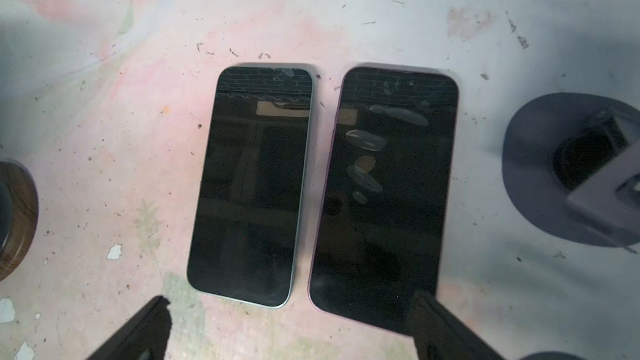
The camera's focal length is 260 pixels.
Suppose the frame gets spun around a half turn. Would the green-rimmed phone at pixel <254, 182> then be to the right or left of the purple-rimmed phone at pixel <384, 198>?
right
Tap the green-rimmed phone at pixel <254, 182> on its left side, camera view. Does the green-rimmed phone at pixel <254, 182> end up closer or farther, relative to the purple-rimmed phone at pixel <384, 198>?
closer
